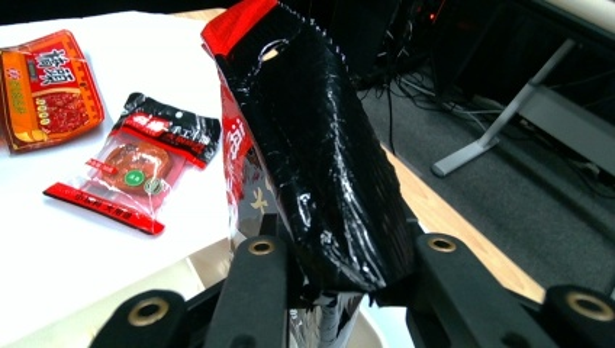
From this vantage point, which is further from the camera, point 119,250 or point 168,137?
point 168,137

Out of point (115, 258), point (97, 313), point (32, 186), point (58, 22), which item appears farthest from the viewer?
point (58, 22)

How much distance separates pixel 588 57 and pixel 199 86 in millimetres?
1676

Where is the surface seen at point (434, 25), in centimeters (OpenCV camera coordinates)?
(74.2, -86.8, 181.3)

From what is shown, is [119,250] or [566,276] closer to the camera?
[119,250]

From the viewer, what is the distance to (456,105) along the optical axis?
179.6cm

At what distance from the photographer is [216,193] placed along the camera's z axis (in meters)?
0.33

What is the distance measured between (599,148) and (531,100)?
0.31m

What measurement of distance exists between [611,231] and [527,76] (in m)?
0.85

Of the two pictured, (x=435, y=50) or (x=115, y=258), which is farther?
(x=435, y=50)

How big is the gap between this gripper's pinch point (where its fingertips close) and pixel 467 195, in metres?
1.43

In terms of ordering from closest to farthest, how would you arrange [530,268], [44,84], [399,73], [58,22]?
[44,84], [58,22], [530,268], [399,73]

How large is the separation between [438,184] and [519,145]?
2.244 feet

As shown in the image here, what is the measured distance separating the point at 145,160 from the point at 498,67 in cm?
199.9

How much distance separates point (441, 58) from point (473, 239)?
1.66m

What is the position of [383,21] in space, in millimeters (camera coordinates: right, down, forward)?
(360, -717, 1458)

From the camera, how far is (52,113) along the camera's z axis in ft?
1.11

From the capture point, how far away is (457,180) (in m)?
1.41

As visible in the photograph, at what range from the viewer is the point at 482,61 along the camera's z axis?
1777mm

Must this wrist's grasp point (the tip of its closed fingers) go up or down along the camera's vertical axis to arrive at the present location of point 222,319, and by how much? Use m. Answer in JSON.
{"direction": "down", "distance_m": 0.016}

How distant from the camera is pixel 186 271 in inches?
9.34

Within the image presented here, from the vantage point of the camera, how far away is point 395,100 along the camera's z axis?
1.74 meters

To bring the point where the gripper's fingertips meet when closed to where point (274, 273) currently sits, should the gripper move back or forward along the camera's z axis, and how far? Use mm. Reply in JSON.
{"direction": "back", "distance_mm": 46}

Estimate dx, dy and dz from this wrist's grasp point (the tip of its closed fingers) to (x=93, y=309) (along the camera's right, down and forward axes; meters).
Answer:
(-0.147, 0.079, 0.089)

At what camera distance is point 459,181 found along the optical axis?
1.41 meters

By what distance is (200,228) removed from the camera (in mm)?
300

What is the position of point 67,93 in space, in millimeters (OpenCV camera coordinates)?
(-279, -95, 364)
